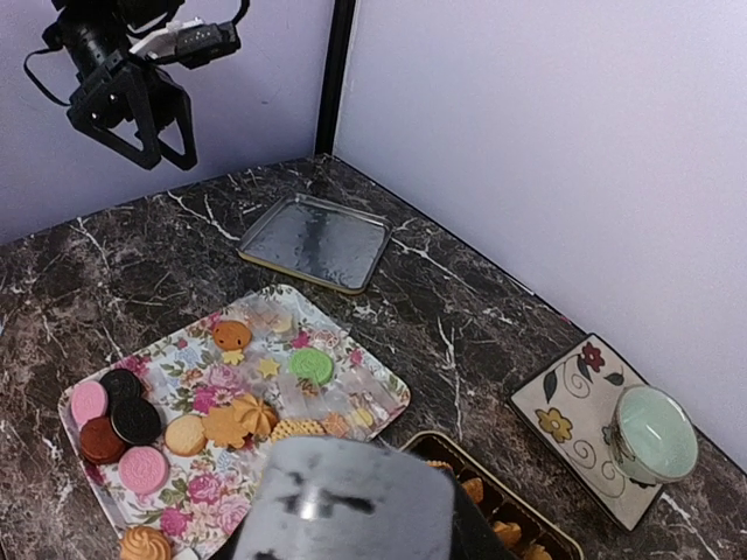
Which horizontal direction in the frame leads the tan cookie near column 184, row 438 to the green cookie near column 312, row 364?
1) right 2) left
1

In screen terms, is the flowery tray near column 203, row 501 up or down from the green cookie near column 312, row 364?
1) up 2) down
2

Looking at the gripper camera image, is the green cookie near column 312, row 364 narrower than 30mm?
1) No 2) Yes
1

